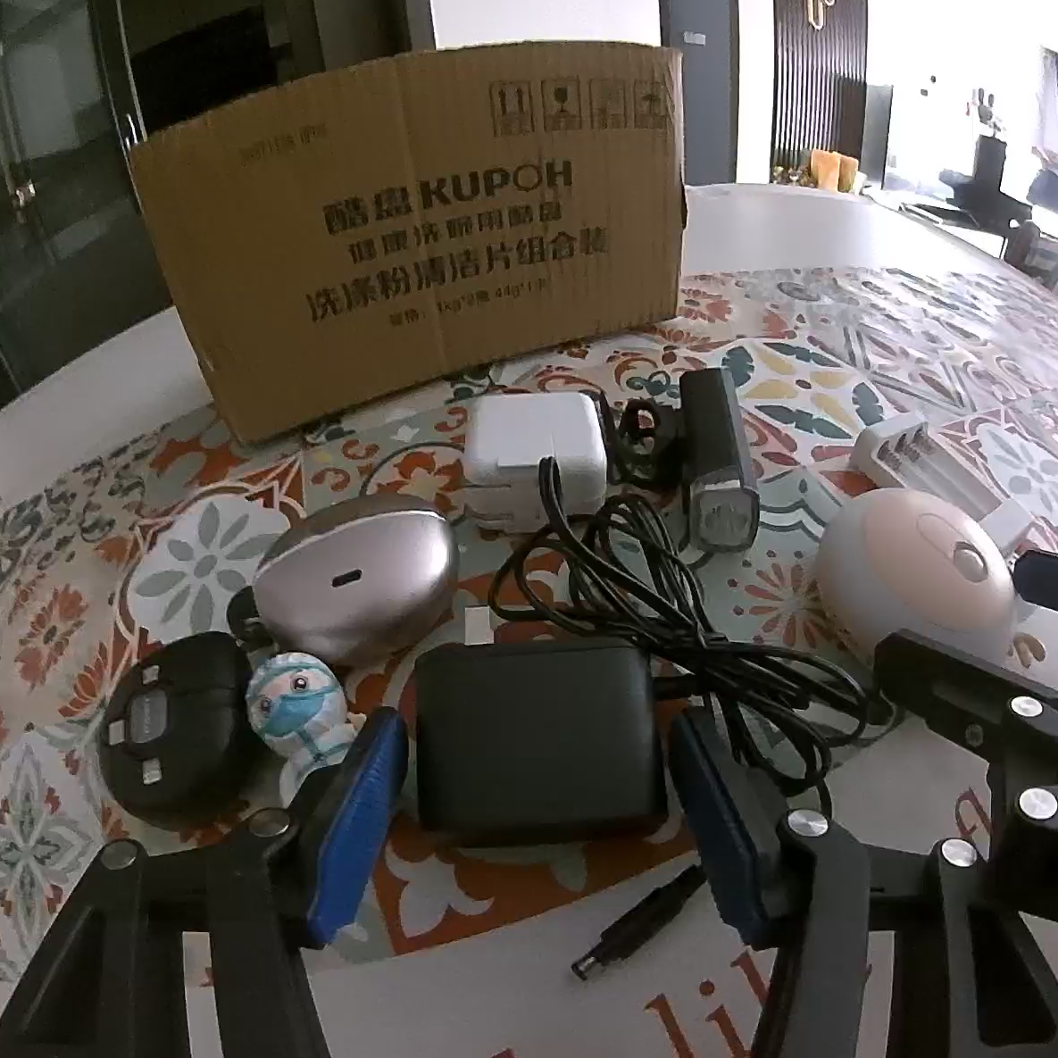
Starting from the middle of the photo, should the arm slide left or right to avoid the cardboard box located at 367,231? right
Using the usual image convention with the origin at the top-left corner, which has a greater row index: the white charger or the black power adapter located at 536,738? the black power adapter
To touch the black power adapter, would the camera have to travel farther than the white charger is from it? no
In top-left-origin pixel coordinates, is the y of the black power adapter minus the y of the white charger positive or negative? positive
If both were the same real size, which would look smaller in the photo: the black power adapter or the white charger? the white charger
